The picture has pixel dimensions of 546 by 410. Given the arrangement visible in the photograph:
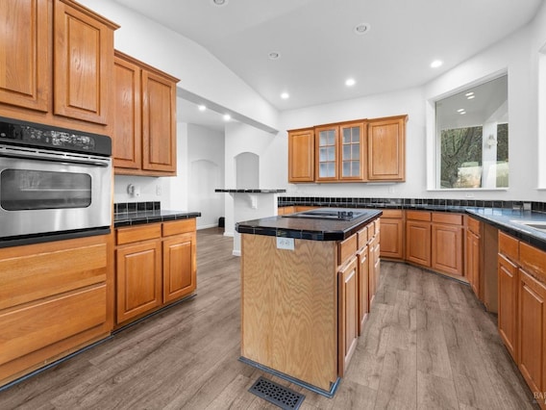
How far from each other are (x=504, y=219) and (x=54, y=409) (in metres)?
3.24

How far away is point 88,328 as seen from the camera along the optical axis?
196 centimetres

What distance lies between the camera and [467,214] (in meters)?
3.37

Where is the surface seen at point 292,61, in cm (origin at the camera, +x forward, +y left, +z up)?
(409, -28, 213)

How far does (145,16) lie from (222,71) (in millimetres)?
1374

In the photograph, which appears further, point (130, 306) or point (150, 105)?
point (150, 105)

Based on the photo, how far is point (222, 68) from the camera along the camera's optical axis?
4.11 meters

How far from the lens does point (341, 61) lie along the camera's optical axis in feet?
13.4

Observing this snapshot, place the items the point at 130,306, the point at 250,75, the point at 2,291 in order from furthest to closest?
the point at 250,75, the point at 130,306, the point at 2,291

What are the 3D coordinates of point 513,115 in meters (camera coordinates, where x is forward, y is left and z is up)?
(3.40, -2.84, 1.05)

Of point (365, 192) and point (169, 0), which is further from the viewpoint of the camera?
point (365, 192)

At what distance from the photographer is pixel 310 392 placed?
1.62m

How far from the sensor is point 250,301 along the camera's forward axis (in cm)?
183

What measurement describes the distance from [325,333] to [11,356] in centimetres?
186

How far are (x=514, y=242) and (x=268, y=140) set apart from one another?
5.32 meters

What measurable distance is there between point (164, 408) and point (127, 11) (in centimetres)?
342

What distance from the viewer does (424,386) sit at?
1691 millimetres

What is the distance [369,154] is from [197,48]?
130 inches

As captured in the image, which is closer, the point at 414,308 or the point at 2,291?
the point at 2,291

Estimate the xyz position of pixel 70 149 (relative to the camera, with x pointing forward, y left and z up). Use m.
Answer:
(1.84, 1.42, 0.39)

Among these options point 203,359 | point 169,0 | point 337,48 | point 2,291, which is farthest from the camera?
point 337,48

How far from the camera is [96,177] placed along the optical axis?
201 cm

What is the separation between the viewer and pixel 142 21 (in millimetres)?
2850
